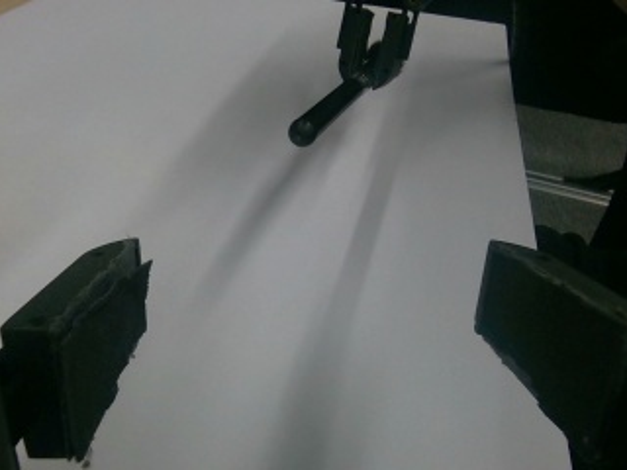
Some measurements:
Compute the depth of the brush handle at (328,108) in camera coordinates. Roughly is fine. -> 19 cm
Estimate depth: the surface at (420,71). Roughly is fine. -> 39 cm
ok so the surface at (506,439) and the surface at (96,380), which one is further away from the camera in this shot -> The surface at (506,439)
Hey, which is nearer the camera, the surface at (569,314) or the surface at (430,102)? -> The surface at (569,314)
